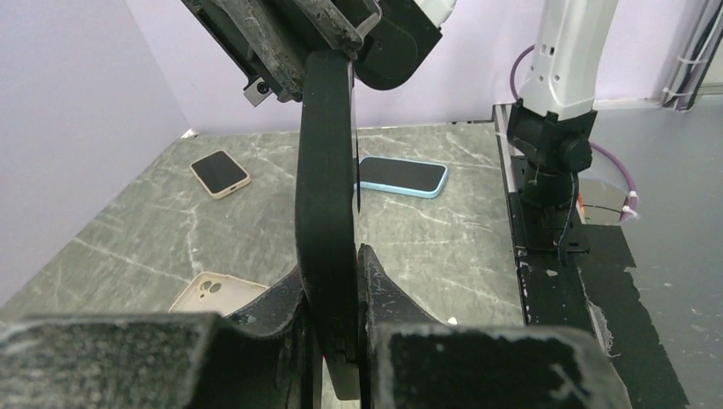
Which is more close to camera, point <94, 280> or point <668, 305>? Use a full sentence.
In this photo, of point <94, 280> and point <668, 305>, the one closer to the camera is point <668, 305>.
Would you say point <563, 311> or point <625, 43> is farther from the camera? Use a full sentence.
In this photo, of point <563, 311> and point <625, 43>, the more distant one is point <625, 43>.
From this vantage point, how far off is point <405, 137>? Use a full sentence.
From the lens, point <405, 137> is about 69.9 cm away.
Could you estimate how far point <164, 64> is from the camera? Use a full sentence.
The camera is separated from point <164, 64> by 80.7 cm.
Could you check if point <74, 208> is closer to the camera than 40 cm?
No.
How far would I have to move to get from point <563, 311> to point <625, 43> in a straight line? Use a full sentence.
Measured point to point, point <563, 311> and point <625, 43> are 50.6 cm apart.
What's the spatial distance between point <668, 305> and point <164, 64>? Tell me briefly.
Straight-line distance, point <668, 305> to point <164, 64>: 95.9 cm.
